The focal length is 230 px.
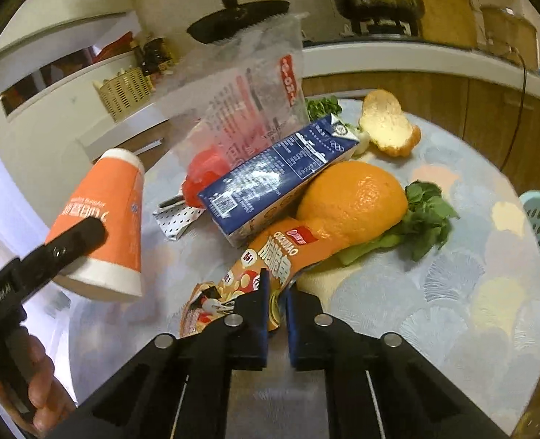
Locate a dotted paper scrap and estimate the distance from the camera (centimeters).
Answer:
(176, 219), 24.2 centimeters

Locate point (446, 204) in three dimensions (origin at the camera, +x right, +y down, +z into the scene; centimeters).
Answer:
(13.7, -1.2, 13.4)

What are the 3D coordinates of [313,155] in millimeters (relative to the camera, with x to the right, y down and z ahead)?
(33, -49, 163)

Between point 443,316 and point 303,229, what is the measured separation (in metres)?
0.113

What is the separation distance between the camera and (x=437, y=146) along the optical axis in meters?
0.203

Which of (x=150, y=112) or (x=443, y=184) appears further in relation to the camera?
(x=150, y=112)

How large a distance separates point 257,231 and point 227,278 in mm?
41

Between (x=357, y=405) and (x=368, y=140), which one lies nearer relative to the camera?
(x=357, y=405)

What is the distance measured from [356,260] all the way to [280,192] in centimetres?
7.3

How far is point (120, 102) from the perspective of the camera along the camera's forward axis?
53.5cm

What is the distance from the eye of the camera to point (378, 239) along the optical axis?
0.472 ft

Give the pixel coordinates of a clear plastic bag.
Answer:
(242,88)

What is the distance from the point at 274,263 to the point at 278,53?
13.8cm

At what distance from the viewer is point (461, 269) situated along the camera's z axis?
0.380 feet

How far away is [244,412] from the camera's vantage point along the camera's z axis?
10.2 centimetres

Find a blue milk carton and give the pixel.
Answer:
(278, 175)

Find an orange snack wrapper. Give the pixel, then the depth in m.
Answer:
(290, 248), 0.127 m

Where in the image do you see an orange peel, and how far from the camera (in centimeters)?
(351, 204), 13.4 centimeters

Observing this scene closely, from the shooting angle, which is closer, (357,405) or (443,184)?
(357,405)

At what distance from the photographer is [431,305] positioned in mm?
111

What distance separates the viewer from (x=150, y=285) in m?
0.193

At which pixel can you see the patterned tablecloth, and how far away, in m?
(461, 296), 0.105 m

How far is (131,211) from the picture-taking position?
0.152 metres
